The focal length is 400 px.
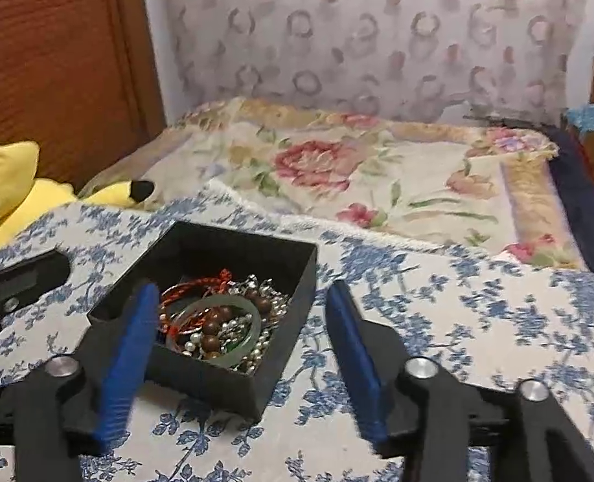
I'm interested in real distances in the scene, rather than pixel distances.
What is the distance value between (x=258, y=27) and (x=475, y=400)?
7.138 feet

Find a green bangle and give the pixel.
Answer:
[221, 325]

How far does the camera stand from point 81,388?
0.218 feet

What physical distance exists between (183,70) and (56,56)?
1364mm

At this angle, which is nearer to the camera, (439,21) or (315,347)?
(315,347)

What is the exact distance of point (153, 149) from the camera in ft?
3.89

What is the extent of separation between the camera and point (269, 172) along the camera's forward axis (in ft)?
3.63

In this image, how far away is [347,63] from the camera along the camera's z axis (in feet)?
6.29

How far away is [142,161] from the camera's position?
3.642ft

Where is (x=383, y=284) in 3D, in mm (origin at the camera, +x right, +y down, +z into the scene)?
(77, 40, 349)

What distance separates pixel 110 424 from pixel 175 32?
2398 millimetres

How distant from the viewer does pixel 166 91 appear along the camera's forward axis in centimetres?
216.4

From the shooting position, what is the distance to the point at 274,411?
25.5cm

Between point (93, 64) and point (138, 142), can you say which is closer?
point (93, 64)

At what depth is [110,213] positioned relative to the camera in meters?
0.46

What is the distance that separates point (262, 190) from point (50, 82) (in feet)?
2.21

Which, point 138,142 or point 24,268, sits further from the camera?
point 138,142

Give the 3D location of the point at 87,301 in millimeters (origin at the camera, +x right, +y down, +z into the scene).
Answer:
(-195, 63, 338)
